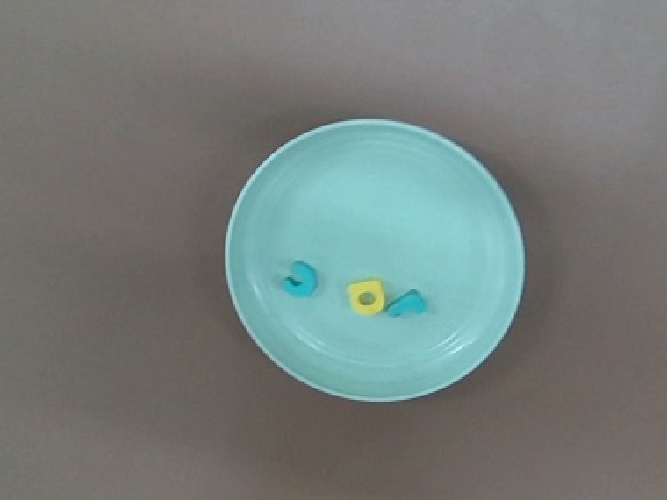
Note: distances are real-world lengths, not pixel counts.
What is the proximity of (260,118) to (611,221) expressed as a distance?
243mm

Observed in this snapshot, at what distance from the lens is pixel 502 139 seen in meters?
0.437

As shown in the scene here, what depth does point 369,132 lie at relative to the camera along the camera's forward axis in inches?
17.08

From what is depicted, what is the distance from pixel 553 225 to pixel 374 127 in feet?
0.451

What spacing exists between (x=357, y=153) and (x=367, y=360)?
0.151 meters

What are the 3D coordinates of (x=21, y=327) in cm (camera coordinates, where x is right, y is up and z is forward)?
(-24.2, -6.0, 53.7)

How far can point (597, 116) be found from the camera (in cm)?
42.4

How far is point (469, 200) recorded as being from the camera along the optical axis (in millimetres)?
444

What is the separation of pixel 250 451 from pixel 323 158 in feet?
0.810

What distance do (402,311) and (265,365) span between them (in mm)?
117

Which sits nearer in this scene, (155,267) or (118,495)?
(155,267)

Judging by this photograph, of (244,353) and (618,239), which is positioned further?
(244,353)

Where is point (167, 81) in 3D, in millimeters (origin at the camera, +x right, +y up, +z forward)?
(-110, 112, 459)

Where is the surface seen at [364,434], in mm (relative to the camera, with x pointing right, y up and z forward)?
(24, -142, 522)

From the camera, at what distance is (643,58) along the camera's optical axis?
40.9 cm

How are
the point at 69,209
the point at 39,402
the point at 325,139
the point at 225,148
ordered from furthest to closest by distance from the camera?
1. the point at 39,402
2. the point at 69,209
3. the point at 225,148
4. the point at 325,139

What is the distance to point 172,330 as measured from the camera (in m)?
0.518

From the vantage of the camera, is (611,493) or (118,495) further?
(118,495)

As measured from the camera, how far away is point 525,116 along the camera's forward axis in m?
0.431

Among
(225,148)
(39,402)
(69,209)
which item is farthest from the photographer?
(39,402)

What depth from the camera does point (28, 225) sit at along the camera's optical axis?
0.508 m

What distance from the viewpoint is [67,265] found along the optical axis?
1.686 feet

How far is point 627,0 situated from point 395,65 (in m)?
0.144
